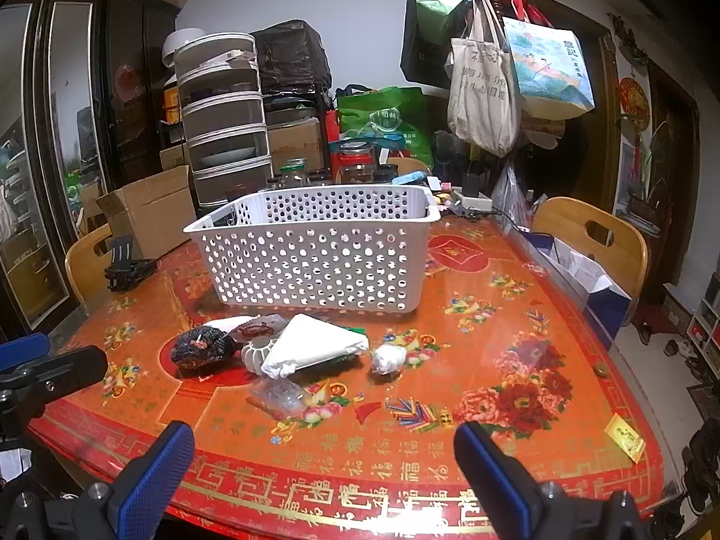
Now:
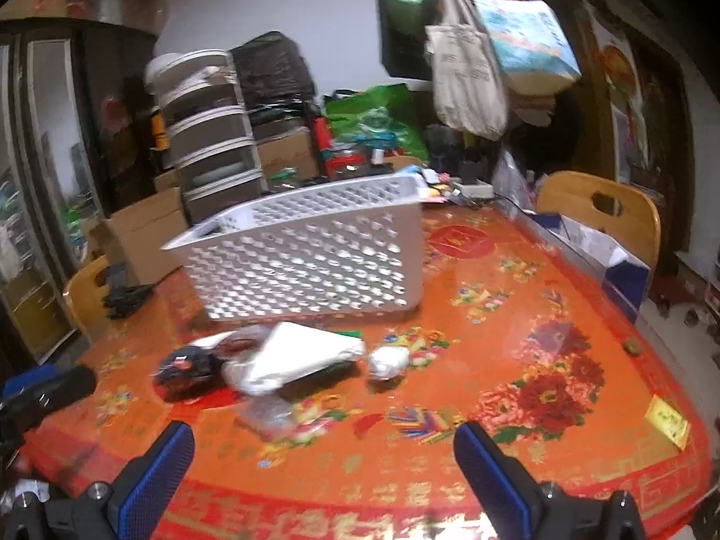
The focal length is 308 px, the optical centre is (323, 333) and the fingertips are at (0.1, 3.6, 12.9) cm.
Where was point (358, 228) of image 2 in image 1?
[373, 237]
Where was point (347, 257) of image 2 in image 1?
[358, 261]
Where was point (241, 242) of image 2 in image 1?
[262, 235]
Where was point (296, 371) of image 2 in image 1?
[309, 360]
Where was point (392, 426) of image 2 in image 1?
[388, 414]
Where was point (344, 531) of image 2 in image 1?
[347, 500]
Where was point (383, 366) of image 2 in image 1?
[385, 362]
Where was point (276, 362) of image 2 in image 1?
[291, 349]
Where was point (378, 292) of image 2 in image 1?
[381, 294]
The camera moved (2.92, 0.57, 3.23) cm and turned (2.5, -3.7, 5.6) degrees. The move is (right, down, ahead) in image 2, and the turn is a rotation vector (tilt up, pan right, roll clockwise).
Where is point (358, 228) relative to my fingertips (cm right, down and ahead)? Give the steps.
In image 1: (373, 237)
Lens distortion: small
With the camera's turn undone = (373, 237) rotated by (-2.5, 3.7, -5.6) degrees = (384, 245)
Shift in x = 384 - 358 = 26 px
Pixels from centre = 384 - 323 = 61 px
Depth = (focal length × move right - pixels from centre × move ahead) / shift = (308 × 2.92 - 61 × 3.23) / 26 = (899.36 - 197.03) / 26 = 702.33 / 26 = 27.0 cm
Right of the camera ≈ 3.2 cm
Down from the camera ≈ -9.6 cm
From the fingertips = (right, down, depth) - fingertips = (3.2, -9.6, 27.0) - (0.1, 3.6, 12.9) = (3.1, -13.2, 14.1) cm
Between the fingers? no
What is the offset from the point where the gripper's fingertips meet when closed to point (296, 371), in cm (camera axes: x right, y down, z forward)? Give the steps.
In image 1: (309, 360)
Lens distortion: small
With the camera's turn undone = (309, 360) rotated by (-2.5, 3.7, -5.6) degrees = (332, 374)
Shift in x = 332 - 296 = 36 px
Pixels from centre = 332 - 323 = 9 px
Depth = (focal length × move right - pixels from centre × move ahead) / shift = (308 × 2.92 - 9 × 3.23) / 36 = (899.36 - 29.07) / 36 = 870.29 / 36 = 24.2 cm
Right of the camera = (x - centre x) × depth / focal length = (296 - 323) × 24.2 / 308 = -2.1 cm
Down from the camera = (y - centre y) × depth / focal length = (371 - 333) × 24.2 / 308 = 3.0 cm
From the fingertips = (right, down, depth) - fingertips = (-2.1, 3.0, 24.2) - (0.1, 3.6, 12.9) = (-2.2, -0.6, 11.3) cm
Between the fingers? no
